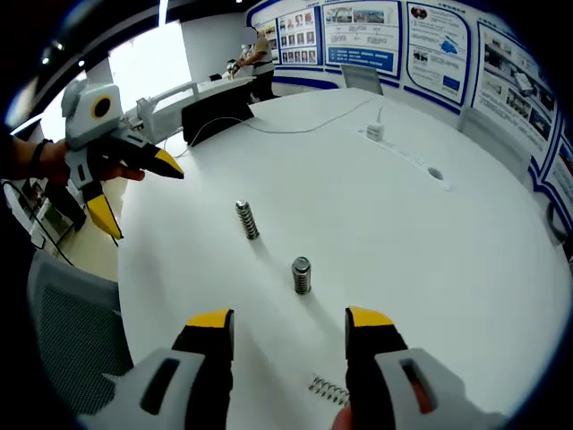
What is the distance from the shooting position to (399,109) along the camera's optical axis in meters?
0.598

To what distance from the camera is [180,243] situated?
0.764 ft

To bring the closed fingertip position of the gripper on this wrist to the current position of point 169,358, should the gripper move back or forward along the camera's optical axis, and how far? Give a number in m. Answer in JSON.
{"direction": "back", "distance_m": 0.078}

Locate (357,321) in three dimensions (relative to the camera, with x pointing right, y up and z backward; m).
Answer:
(0.035, -0.051, -0.083)

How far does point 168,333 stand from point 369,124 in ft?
1.690

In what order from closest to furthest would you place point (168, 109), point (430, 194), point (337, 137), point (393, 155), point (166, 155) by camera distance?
1. point (166, 155)
2. point (430, 194)
3. point (393, 155)
4. point (337, 137)
5. point (168, 109)

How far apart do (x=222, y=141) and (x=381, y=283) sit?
460 millimetres

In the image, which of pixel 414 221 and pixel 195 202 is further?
pixel 195 202

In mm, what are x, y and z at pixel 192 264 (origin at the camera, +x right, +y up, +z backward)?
(-122, -54, -210)

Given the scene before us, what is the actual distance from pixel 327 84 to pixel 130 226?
114.31 inches

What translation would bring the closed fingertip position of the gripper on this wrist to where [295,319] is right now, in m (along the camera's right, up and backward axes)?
(0.001, -0.033, -0.040)

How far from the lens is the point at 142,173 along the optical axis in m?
0.188

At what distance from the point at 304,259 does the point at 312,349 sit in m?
0.089

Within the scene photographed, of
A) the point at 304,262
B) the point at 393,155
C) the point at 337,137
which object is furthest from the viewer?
the point at 337,137

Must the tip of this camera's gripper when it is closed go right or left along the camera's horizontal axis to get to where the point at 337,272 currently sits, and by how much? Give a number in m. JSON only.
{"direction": "right", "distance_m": 0.047}

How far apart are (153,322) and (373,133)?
1.710 ft

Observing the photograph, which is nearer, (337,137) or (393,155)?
(393,155)

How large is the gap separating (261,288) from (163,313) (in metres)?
0.129

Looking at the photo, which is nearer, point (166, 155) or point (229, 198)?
point (166, 155)

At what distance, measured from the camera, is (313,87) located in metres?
2.404

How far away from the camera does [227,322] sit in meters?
0.087

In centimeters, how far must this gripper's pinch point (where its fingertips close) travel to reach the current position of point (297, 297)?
5.6

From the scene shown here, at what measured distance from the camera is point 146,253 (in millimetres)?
224

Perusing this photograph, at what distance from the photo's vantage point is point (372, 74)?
1129mm

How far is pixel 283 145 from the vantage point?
1.250ft

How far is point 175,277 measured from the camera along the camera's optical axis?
19.8cm

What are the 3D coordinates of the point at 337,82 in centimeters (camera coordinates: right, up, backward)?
(65.4, 193.5, -204.9)
